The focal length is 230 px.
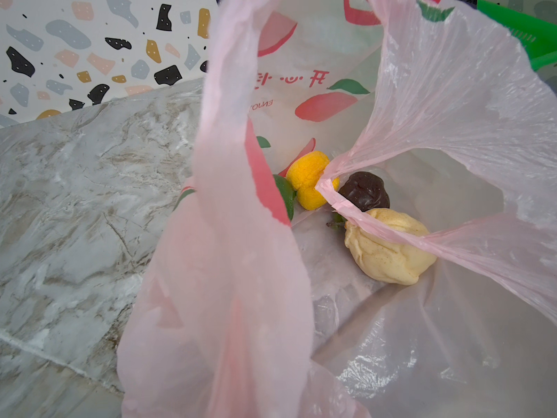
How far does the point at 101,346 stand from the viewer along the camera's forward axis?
216mm

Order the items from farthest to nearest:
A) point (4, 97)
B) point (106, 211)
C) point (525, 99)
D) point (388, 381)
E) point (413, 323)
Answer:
point (4, 97), point (106, 211), point (413, 323), point (388, 381), point (525, 99)

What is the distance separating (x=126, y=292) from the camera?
9.79 inches

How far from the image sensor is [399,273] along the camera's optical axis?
0.243 metres

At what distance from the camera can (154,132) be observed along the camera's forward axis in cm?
41.3

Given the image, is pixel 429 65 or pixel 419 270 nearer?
pixel 429 65

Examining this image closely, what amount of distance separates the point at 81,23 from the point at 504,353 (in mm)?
734

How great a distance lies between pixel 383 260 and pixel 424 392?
4.35 inches

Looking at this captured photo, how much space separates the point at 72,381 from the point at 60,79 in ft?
1.675

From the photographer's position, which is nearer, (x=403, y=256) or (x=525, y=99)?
(x=525, y=99)

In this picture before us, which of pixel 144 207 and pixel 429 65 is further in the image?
pixel 144 207

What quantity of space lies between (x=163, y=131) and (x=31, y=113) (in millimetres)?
297

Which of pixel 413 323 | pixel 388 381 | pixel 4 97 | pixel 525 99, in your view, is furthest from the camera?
pixel 4 97

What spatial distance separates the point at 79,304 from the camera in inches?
9.38

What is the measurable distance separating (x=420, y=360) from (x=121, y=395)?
0.278 metres

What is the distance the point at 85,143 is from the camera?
1.288ft

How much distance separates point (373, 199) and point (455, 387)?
0.175 m

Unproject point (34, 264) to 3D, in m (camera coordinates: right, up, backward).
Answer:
(-0.301, -0.063, -0.262)

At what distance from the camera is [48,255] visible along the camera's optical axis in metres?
0.269

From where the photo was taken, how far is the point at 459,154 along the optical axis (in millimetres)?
164

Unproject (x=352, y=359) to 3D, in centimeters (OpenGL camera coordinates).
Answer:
(6.9, -13.3, -22.3)

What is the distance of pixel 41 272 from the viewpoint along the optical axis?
257 mm

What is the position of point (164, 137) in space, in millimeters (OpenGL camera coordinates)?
(-203, 117, -405)
